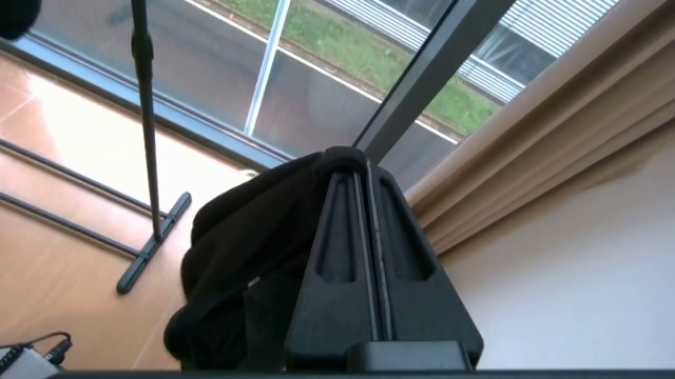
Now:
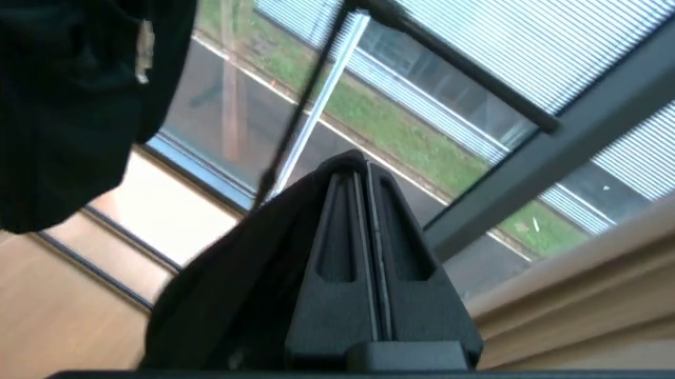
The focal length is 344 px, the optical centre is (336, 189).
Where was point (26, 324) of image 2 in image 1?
out of view
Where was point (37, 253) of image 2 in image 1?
out of view
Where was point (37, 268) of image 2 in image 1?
out of view
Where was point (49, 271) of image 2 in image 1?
out of view
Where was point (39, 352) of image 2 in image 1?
out of view
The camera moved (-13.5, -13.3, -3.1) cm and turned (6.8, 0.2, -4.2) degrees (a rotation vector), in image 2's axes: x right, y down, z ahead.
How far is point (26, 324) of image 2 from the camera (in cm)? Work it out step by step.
Match in image 1: out of view, so can't triangulate
Depth by eye ~ 90.8 cm
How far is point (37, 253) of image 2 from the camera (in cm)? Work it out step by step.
Match in image 1: out of view, so can't triangulate
Depth by eye ~ 99.1 cm
